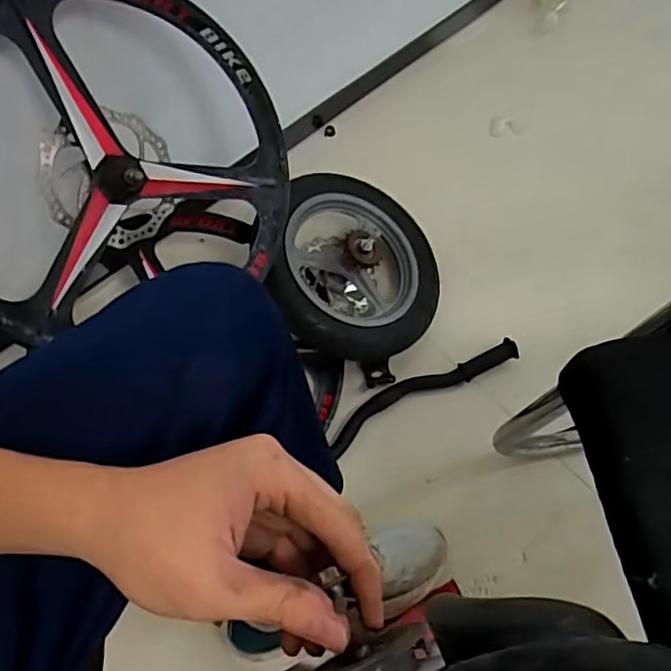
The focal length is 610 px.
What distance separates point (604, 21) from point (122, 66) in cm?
91.3

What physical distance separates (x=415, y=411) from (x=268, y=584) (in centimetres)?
65.1

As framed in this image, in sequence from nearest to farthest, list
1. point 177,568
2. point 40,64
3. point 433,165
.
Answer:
point 177,568 → point 40,64 → point 433,165

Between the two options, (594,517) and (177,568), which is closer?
(177,568)

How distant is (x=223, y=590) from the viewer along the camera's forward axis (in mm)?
238

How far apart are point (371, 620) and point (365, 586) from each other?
1.4cm

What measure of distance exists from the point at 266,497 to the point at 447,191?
0.917m

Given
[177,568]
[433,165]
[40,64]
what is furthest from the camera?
[433,165]

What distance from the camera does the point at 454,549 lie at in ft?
2.656

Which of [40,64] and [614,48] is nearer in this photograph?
[40,64]

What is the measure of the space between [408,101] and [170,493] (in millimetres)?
1047

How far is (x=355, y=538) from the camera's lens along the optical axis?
0.831ft

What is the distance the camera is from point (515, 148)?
1.090 m

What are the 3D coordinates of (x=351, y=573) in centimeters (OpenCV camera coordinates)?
(0.7, 9.8, 25.2)

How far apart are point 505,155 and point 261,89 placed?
0.521 meters

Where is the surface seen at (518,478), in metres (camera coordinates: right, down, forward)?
(0.251, 0.195, 0.837)

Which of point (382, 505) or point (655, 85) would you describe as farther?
point (655, 85)

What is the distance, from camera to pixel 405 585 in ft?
2.347

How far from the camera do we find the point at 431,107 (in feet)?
3.636

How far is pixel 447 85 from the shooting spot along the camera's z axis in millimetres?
1119

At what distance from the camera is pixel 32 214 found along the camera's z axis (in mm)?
749

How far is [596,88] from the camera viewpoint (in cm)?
111.8

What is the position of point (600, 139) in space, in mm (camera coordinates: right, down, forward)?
(485, -358, 1118)
